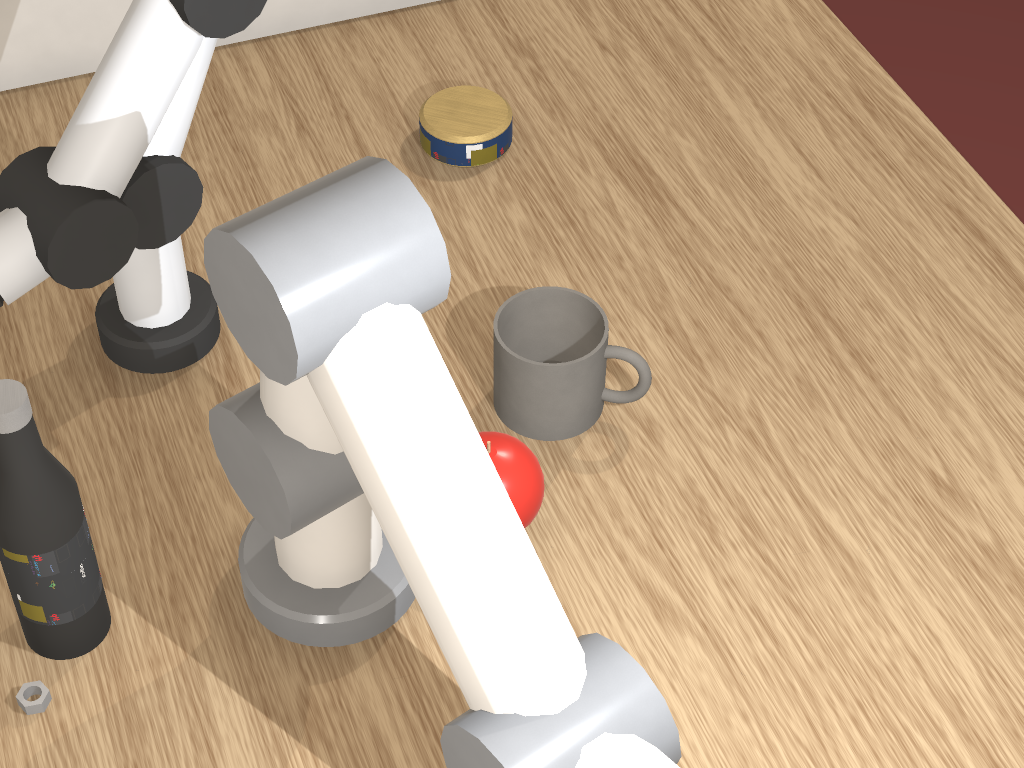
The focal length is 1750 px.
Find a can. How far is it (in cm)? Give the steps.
Position in the image: (465, 126)
Edge pixels: (419, 126), (511, 126)
Apparent size = 511 - 419 = 92 px
True size ≈ 8.3 cm
Depth = focal length × true size / apparent size = 1750 × 8.3 / 92 = 157.9 cm
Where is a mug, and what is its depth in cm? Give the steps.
Position in the image: (556, 387)
Edge pixels: (516, 294), (593, 424)
Apparent size = √((593 - 516)² + (424 - 294)²) = 151 px
True size ≈ 11.7 cm
Depth = focal length × true size / apparent size = 1750 × 11.7 / 151 = 135.6 cm
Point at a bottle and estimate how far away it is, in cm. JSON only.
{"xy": [46, 540], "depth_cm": 111.6}
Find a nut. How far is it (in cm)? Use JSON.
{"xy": [31, 691], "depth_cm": 118.1}
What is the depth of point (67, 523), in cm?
112.1
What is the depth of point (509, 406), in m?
1.342
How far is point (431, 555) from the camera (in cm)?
99.5
